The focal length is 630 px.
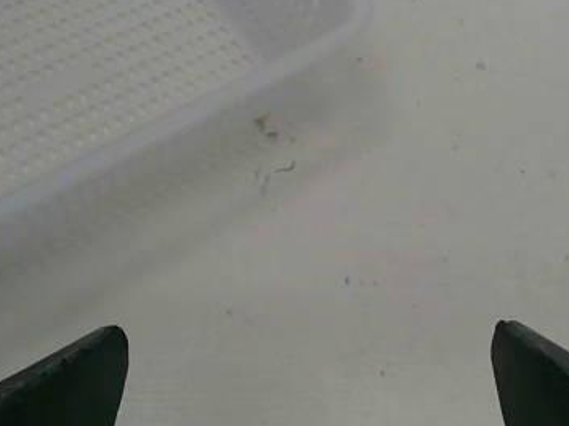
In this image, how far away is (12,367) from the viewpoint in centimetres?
37.1

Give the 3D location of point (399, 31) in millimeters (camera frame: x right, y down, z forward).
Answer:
(93, -146, 499)

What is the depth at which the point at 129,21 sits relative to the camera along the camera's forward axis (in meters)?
0.479

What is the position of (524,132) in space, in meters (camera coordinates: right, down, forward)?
(0.184, -0.062, 0.464)

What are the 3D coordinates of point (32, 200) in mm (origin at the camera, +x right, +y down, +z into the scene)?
(-116, -5, 301)

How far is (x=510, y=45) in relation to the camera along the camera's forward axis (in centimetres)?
50.0

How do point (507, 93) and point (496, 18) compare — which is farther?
point (496, 18)

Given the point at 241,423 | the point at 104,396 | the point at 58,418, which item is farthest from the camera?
the point at 241,423

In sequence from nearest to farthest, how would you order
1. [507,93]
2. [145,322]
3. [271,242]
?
1. [145,322]
2. [271,242]
3. [507,93]

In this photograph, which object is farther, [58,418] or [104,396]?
[104,396]

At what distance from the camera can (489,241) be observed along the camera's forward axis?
0.422m

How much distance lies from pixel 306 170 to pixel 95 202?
0.140 meters

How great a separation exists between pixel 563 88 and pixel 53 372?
0.473 m

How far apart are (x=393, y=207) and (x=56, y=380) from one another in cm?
33.8

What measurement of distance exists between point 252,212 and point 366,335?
0.365ft

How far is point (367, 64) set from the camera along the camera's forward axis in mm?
482

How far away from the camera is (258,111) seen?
1.408 feet

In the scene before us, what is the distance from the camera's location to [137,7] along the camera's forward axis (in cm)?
48.6

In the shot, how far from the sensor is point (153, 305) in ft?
1.281

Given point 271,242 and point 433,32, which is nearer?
point 271,242

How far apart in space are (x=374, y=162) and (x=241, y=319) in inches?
5.79

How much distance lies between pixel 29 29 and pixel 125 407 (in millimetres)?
281

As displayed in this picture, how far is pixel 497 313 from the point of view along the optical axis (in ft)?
1.310
